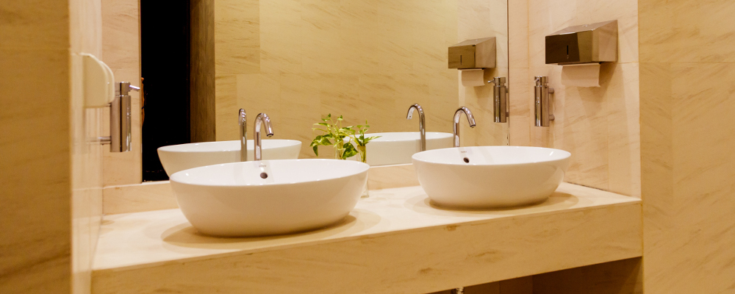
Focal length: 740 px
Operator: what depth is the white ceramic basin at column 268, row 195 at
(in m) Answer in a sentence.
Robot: From the lens, the white ceramic basin at column 268, row 195 is about 1.60 metres away.
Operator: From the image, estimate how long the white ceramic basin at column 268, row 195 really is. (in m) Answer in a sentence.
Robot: The estimate for the length of the white ceramic basin at column 268, row 195 is 0.42 metres.
